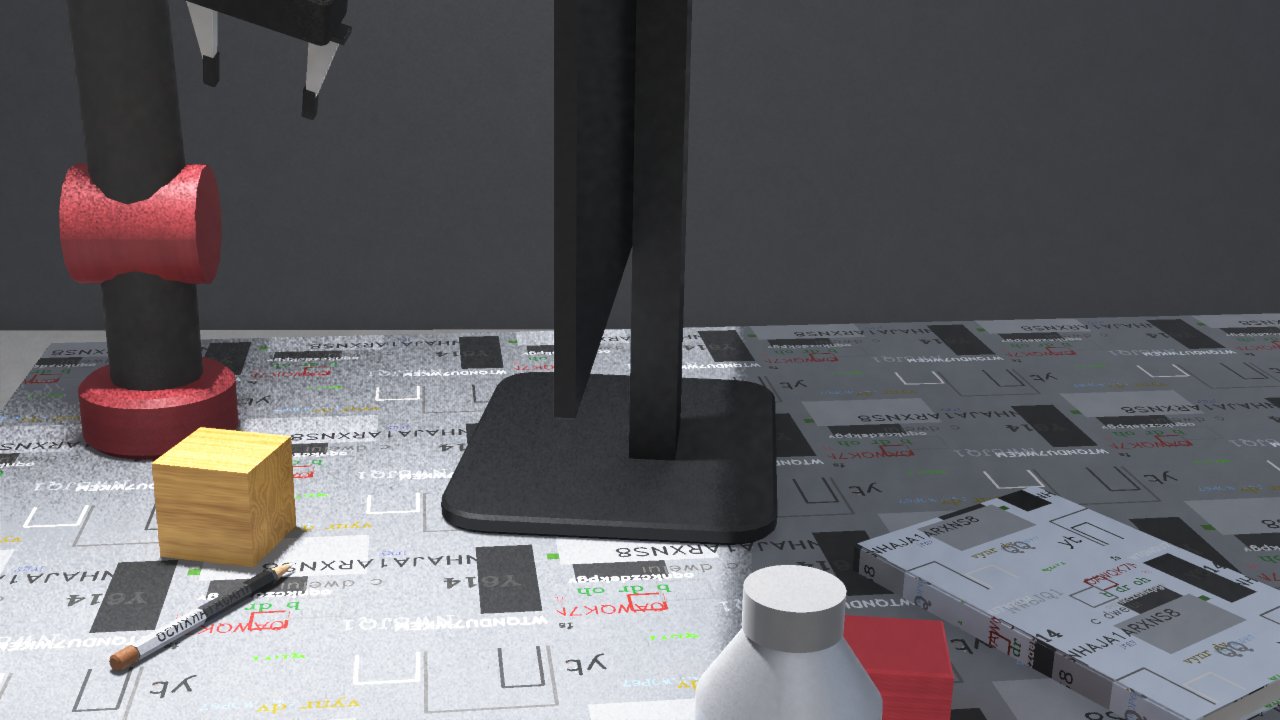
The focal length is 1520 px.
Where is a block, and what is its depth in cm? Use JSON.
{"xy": [904, 664], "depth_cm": 55.5}
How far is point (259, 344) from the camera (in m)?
1.03
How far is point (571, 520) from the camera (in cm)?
74.6
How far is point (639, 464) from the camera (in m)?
0.81
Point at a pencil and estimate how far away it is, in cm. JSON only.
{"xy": [195, 618], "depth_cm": 65.4}
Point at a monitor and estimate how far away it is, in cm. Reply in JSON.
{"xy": [598, 222], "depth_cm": 61.7}
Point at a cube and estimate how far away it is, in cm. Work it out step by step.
Position in the image: (224, 496)
Edges: (155, 497), (294, 497)
Size in pixels = 294 − 155 = 139 px
Actual size ≈ 6.6 cm
Depth = focal length × actual size ÷ size in pixels = 1520 × 6.6 ÷ 139 = 72.2 cm
